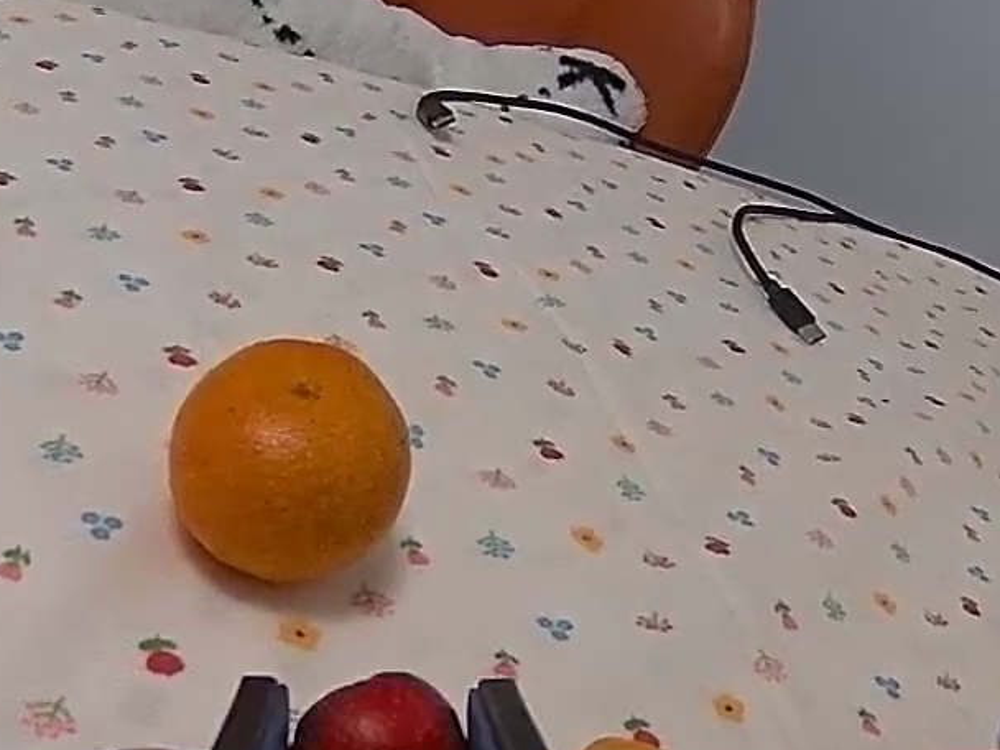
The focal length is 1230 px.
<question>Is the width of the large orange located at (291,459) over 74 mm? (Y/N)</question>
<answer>N</answer>
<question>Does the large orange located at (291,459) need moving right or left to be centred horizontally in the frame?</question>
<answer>right</answer>
